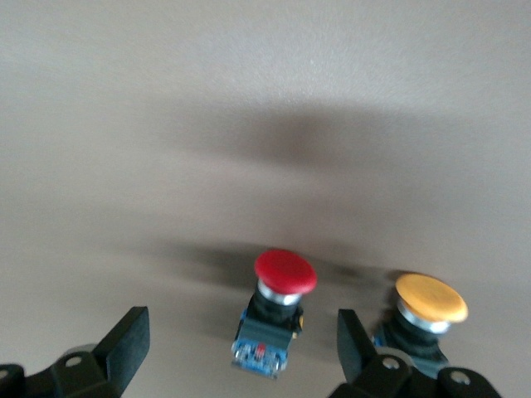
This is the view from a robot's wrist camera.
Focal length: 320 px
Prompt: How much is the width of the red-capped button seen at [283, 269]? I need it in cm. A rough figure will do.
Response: 4

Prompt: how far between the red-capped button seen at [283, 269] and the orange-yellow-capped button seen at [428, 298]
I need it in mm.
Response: 85

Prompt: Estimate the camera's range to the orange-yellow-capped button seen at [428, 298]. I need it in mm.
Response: 184

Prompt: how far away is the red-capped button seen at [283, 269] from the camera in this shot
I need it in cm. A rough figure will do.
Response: 19

